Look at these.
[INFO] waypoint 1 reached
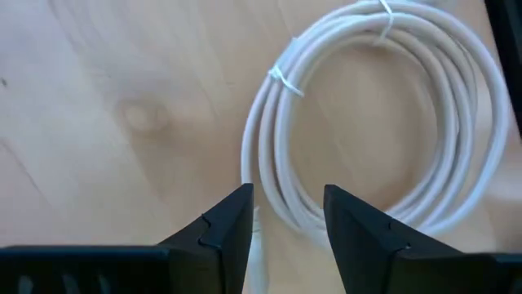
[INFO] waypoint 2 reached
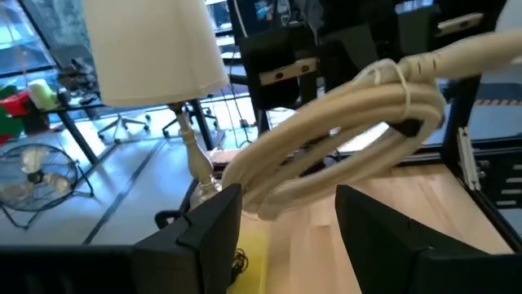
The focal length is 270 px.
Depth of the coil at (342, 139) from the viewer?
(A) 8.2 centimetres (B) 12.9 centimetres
B
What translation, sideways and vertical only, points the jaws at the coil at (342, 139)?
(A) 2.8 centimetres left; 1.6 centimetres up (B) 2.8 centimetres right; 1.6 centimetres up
B
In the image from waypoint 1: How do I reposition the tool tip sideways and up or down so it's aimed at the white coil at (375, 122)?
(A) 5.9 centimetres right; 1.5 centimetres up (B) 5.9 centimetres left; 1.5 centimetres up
A
